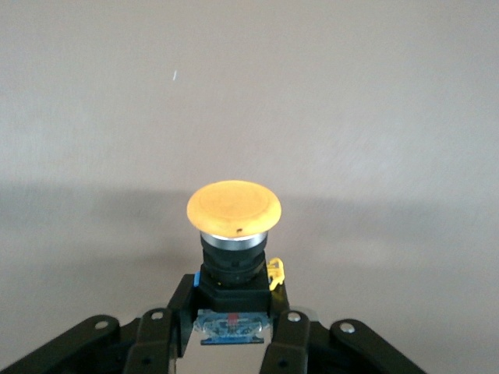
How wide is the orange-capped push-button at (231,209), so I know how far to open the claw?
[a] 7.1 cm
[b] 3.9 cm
[b]
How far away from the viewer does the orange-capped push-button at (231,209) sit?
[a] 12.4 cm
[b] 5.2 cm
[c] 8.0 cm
[a]
